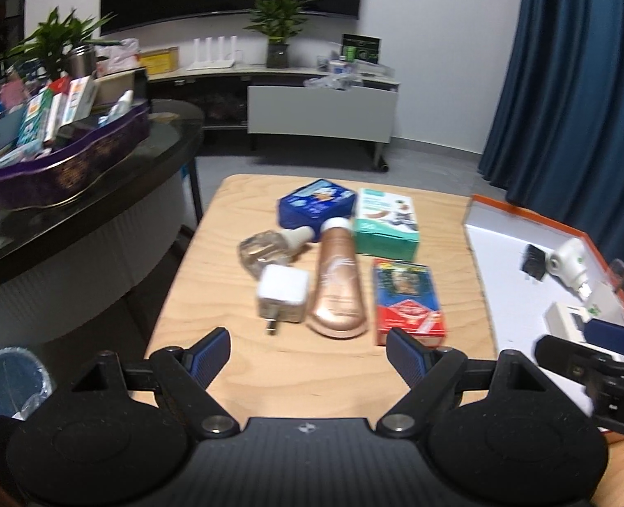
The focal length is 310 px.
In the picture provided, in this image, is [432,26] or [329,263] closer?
[329,263]

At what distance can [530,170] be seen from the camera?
1153mm

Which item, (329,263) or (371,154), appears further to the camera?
(371,154)

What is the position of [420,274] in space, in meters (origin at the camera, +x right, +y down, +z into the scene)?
(0.097, 0.018, 0.262)

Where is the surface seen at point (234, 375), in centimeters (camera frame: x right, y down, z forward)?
(-5.2, 8.2, 19.2)

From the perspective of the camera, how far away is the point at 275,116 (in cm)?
105.9

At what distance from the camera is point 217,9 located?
101.0 centimetres

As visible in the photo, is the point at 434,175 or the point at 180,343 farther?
the point at 434,175

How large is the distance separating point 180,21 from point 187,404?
1643mm

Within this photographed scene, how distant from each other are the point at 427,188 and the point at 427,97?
0.560 m

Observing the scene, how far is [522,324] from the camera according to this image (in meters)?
0.241

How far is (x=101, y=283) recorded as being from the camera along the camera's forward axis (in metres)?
0.341

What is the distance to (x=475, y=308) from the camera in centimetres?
25.7

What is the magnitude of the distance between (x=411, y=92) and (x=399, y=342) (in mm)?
1614

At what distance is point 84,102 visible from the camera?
336 mm

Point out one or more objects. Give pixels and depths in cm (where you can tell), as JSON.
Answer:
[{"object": "tube", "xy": [338, 286], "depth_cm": 24.1}, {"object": "clear glassy bottle", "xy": [261, 251]}]

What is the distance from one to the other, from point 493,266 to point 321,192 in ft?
0.706

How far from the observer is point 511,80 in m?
1.115
